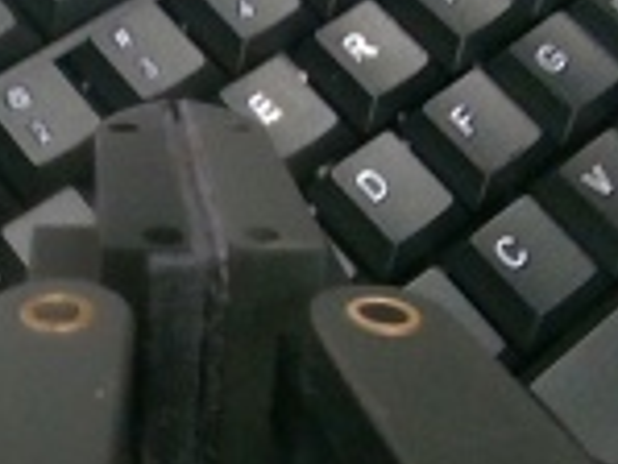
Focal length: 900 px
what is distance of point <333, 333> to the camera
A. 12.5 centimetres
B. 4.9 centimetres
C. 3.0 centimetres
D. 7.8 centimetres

D

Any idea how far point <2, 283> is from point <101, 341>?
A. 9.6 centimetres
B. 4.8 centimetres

B

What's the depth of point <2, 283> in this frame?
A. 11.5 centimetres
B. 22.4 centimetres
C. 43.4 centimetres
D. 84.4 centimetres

A

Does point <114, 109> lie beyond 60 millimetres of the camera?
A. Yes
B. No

A

